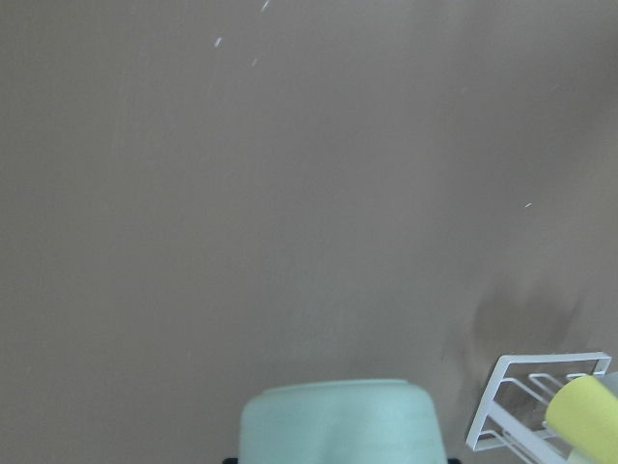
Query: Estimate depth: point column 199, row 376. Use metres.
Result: 0.379m
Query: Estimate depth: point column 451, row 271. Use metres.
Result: 0.458m
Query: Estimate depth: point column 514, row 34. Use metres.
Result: 0.382m
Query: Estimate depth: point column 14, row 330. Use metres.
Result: 0.305m
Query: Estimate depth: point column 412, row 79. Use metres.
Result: 0.359m
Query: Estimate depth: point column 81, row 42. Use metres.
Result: 0.261m
